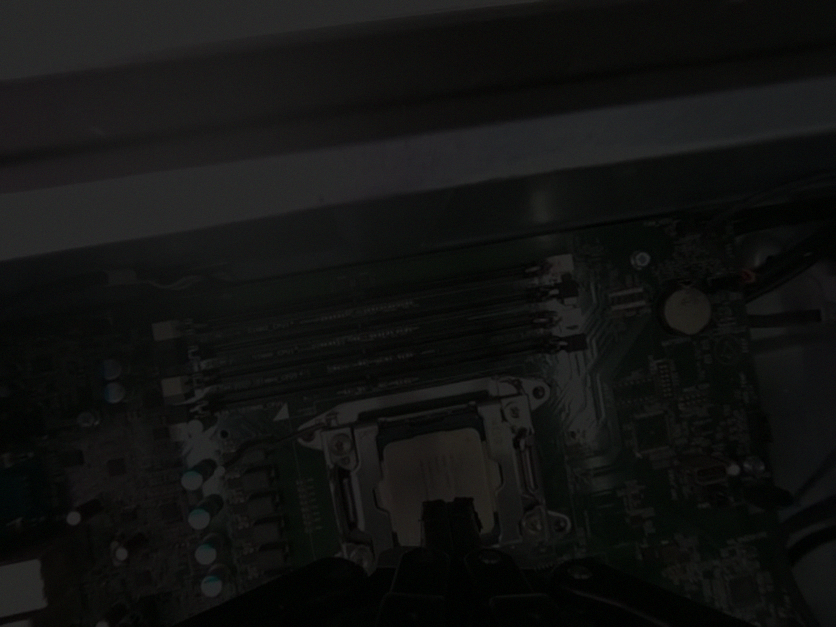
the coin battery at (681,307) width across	0.9 inches
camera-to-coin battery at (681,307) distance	8.4 inches
